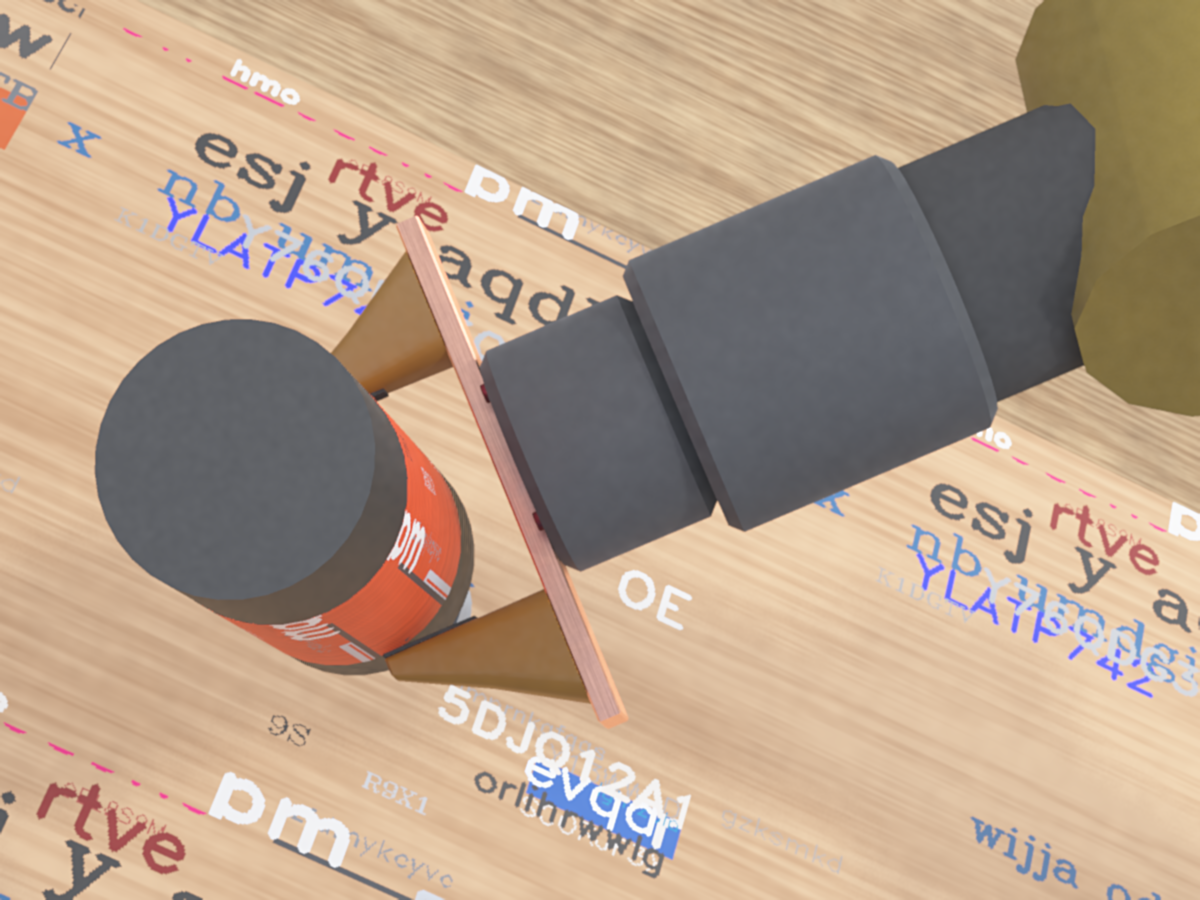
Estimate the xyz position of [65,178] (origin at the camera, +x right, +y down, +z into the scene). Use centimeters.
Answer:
(-19.6, -10.0, 116.5)

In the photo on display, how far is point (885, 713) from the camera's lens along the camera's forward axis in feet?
3.817

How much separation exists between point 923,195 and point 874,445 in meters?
0.060

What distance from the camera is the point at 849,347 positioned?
73.9 cm

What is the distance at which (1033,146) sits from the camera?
751 millimetres

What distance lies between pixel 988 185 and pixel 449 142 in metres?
1.755

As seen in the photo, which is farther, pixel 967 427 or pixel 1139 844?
pixel 1139 844

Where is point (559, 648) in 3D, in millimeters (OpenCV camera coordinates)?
(-10, 47, 757)

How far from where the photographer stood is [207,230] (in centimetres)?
117.6

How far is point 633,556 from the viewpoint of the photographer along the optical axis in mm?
1162

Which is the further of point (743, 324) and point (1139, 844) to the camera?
point (1139, 844)

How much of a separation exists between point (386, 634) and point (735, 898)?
0.367 meters

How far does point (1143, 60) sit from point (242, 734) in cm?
43.2

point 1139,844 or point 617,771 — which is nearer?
point 617,771

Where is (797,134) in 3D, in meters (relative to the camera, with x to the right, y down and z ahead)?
(0.164, -0.263, 2.646)

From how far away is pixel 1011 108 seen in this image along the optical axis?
2776 mm

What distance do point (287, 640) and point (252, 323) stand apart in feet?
0.293

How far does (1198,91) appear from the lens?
2.409 feet

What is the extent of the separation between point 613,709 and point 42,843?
307 millimetres

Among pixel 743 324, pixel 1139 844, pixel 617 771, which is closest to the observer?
pixel 743 324

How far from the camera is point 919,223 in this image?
29.22 inches

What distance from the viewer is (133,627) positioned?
1058mm

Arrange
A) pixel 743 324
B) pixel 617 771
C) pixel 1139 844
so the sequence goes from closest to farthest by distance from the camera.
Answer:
1. pixel 743 324
2. pixel 617 771
3. pixel 1139 844
